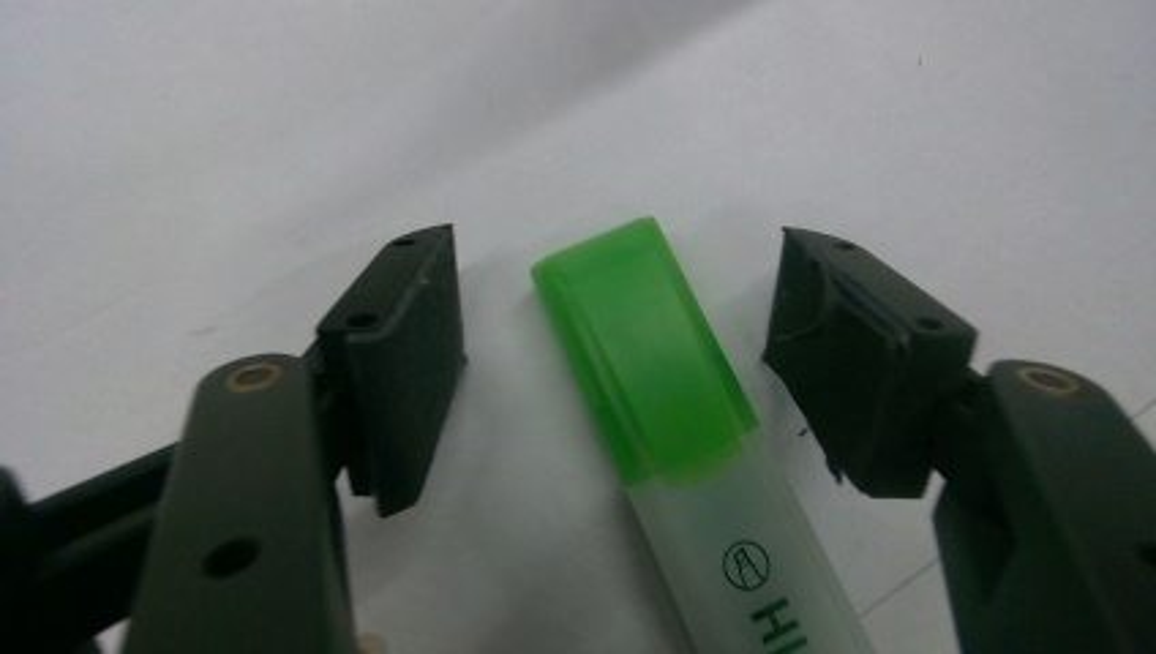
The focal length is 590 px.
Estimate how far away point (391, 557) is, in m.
0.099
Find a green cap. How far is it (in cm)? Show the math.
Position in the image: (652, 369)
Edges: (586, 241), (702, 473)
Apparent size = sqrt((702 - 586)^2 + (473 - 241)^2) = 259 px
Real size: about 4.1 cm
Depth = focal length * real size / apparent size = 590 * 4.1 / 259 = 9.3 cm
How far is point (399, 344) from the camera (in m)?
0.071
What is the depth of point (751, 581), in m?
0.087
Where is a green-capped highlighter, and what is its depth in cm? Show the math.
Position in the image: (759, 600)
Edges: (628, 493), (755, 430)
Apparent size = sqrt((755 - 628)^2 + (493 - 430)^2) = 142 px
Real size: about 2.2 cm
Depth = focal length * real size / apparent size = 590 * 2.2 / 142 = 9.1 cm
